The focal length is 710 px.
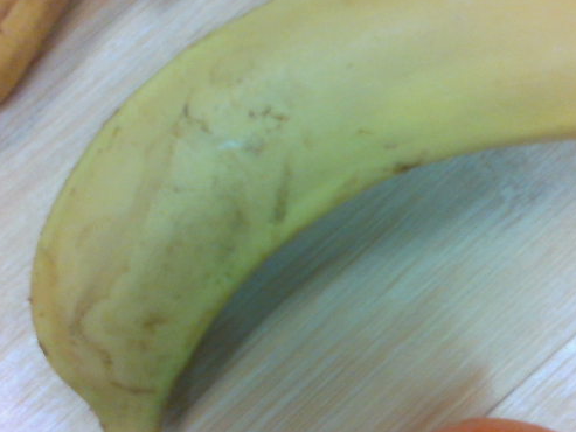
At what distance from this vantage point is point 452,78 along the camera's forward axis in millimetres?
111

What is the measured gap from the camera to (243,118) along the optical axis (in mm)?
115

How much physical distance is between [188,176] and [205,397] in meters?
0.070

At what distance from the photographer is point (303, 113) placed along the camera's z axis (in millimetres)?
114

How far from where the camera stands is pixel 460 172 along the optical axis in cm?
17.5

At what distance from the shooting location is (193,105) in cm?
11.7

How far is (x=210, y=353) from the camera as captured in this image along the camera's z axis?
0.168 m

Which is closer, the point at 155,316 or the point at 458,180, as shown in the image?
the point at 155,316

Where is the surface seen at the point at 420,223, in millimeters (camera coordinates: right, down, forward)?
(32, 2, 174)

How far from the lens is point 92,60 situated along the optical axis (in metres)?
0.166

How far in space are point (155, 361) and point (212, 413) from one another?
0.127ft

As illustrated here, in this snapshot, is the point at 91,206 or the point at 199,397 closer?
the point at 91,206

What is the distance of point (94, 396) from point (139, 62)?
0.077 meters

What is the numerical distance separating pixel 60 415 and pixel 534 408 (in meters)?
0.113

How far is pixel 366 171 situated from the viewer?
119 millimetres

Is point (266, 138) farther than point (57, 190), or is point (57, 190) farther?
point (57, 190)

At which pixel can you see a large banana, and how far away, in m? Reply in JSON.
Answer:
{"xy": [334, 171], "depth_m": 0.118}

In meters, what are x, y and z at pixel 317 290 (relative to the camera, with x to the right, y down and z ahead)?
(0.007, 0.018, 0.171)
